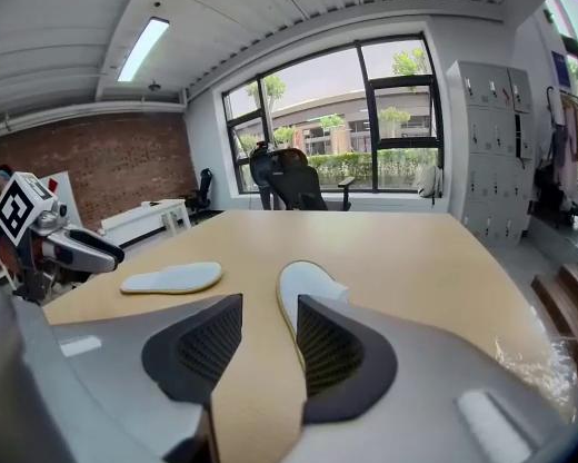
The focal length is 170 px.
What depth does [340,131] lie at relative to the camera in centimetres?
215.1

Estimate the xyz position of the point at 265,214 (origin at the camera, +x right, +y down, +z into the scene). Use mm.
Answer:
(-106, -76, 734)

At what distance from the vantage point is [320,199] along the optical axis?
48.03 inches

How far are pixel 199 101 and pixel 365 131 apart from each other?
3.139 metres

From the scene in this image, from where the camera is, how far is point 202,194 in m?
2.967

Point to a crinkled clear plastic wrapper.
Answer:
(541, 363)

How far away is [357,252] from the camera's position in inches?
14.97

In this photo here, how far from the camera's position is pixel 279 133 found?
2.504 meters

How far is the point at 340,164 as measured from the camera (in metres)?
2.372

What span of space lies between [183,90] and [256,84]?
1563 mm

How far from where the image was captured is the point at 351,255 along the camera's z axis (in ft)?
1.217

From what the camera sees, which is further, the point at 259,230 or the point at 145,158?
the point at 145,158

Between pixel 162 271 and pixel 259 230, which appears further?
pixel 259 230

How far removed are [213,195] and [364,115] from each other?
316.9 cm

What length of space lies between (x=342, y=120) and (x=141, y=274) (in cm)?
268.0

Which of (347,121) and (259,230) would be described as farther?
(347,121)

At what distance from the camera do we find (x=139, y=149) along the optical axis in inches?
84.79

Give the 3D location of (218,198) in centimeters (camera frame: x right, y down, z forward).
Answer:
(-151.2, -69.1, 333.4)
